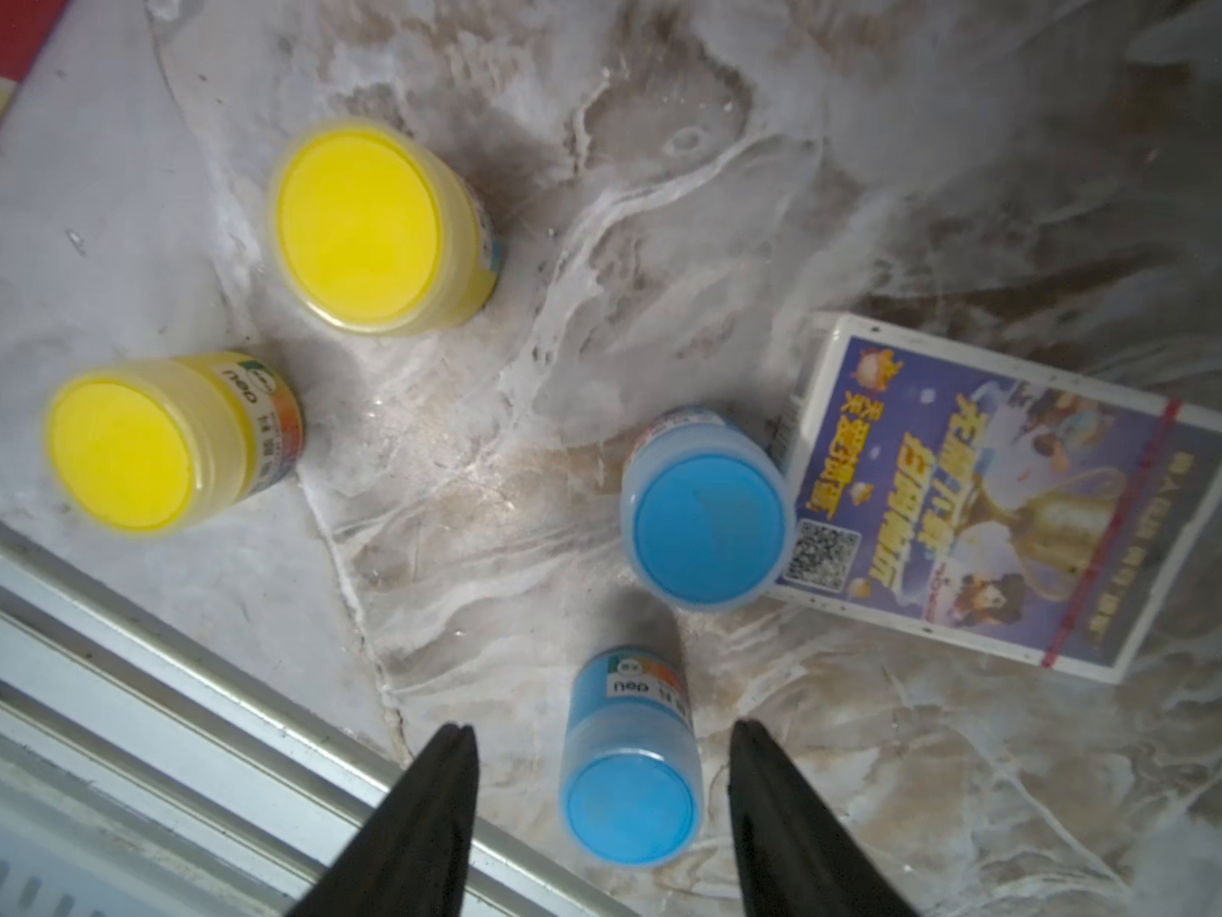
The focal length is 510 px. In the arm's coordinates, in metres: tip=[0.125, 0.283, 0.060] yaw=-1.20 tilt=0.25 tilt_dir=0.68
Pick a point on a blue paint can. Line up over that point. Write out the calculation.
Blue paint can: at (630, 802)
Where the gripper would land: (619, 612)
Gap right in the picture ≈ 0.005 m
Gap up in the picture ≈ -0.026 m
Picture right, in the arm's axes = (cos(yaw), sin(yaw)) = (cos(-1.20), sin(-1.20)) = (0.362, -0.932)
Picture up, in the arm's axes = (-sin(yaw), cos(yaw)) = (0.932, 0.362)
Move = gap right × picture right + gap up × picture up = 0.005 × (0.362, -0.932) + (-0.026) × (0.932, 0.362) = (-0.022, -0.014) m
New position = tip + move = (0.125, 0.283) + (-0.022, -0.014) = (0.103, 0.269) m
Length of the move = √((-0.022)² + (-0.014)²) = 0.026 m
Already lined up (within 0.02 m)? 0.026 ≥ 0.02, so no
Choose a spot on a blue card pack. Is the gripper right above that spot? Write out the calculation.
Blue card pack: at (1008, 500)
Where the gripper would land: (619, 612)
Gap right in the picture ≈ 0.084 m
Gap up in the picture ≈ 0.038 m
Picture right, in the arm's axes = (cos(yaw), sin(yaw)) = (cos(-1.20), sin(-1.20)) = (0.362, -0.932)
Picture up, in the arm's axes = (-sin(yaw), cos(yaw)) = (0.932, 0.362)
Move = gap right × picture right + gap up × picture up = 0.084 × (0.362, -0.932) + 0.038 × (0.932, 0.362) = (0.066, -0.065) m
New position = tip + move = (0.125, 0.283) + (0.066, -0.065) = (0.191, 0.218) m
Length of the move = √(0.066² + (-0.065)²) = 0.093 m
Lined up (within 0.02 m)? 0.093 ≥ 0.02, so no
